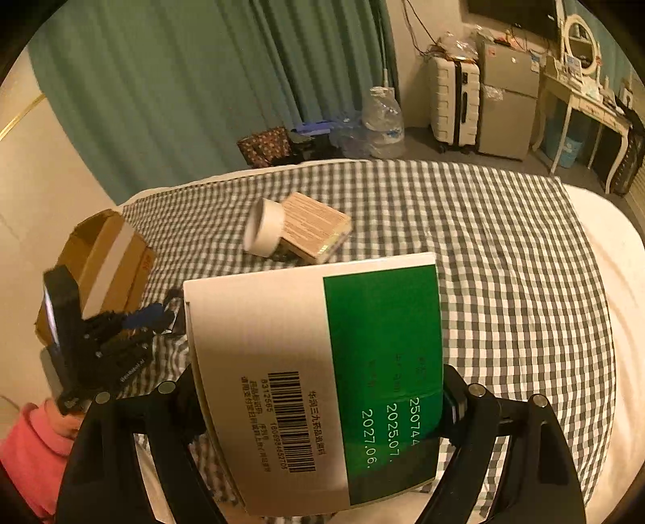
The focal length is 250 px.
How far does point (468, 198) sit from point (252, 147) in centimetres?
145.5

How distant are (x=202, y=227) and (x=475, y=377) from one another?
48.6 centimetres

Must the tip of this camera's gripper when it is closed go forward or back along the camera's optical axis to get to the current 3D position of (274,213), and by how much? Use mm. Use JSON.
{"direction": "forward", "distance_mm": 179}

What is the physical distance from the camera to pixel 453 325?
0.763 feet

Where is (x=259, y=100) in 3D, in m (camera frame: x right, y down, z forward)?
(-0.444, -1.174, 1.391)

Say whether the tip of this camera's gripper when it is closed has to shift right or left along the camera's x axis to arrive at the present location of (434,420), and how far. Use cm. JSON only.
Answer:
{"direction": "right", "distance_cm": 3.7}

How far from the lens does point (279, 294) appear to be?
69 mm

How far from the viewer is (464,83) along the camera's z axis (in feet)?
2.949

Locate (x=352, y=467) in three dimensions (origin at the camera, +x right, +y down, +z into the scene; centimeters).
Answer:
(1.0, 6.6, 6.4)

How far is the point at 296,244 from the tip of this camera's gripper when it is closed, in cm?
19.1

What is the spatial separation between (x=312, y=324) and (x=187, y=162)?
1.165 meters

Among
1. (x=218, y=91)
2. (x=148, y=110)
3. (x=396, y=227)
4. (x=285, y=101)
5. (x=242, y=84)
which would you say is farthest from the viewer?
(x=285, y=101)

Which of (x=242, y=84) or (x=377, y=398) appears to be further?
(x=242, y=84)

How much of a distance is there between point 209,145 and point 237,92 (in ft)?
1.570

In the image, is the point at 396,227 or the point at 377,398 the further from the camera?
the point at 396,227

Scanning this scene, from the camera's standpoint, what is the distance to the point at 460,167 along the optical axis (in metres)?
0.341

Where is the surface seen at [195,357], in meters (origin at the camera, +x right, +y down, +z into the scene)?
(-0.039, 0.027, 0.066)

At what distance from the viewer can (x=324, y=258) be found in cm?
30.6

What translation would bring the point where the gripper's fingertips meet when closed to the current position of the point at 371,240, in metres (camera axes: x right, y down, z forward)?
(0.062, -0.075, 0.191)

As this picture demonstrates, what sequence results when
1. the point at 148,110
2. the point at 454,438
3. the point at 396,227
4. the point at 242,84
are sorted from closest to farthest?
the point at 454,438 → the point at 396,227 → the point at 148,110 → the point at 242,84

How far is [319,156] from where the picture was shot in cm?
141.0

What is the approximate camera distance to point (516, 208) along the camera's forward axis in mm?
289

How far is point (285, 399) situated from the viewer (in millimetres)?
66

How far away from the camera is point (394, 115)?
3.761 feet

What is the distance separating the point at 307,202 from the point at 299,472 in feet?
1.037

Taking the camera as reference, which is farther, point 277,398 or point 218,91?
point 218,91

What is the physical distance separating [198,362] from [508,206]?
0.415 metres
